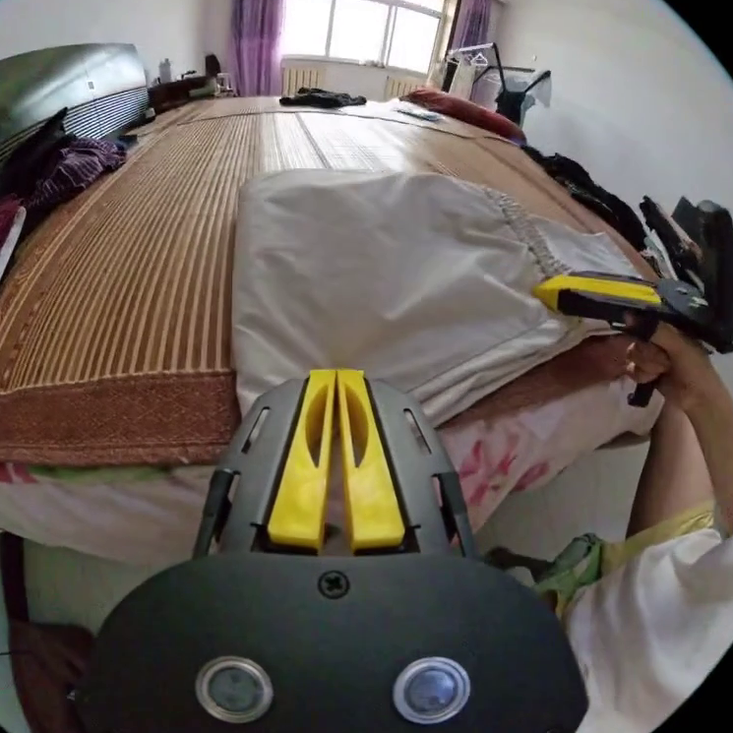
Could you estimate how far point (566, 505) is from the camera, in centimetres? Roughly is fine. Roughly 114 centimetres.
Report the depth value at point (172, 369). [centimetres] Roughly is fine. Roughly 23 centimetres.
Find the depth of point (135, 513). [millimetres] Roughly 188 millimetres.
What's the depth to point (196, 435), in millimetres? Roughly 206 millimetres.
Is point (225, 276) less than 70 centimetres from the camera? Yes.
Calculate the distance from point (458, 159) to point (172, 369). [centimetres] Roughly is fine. Roughly 119 centimetres.
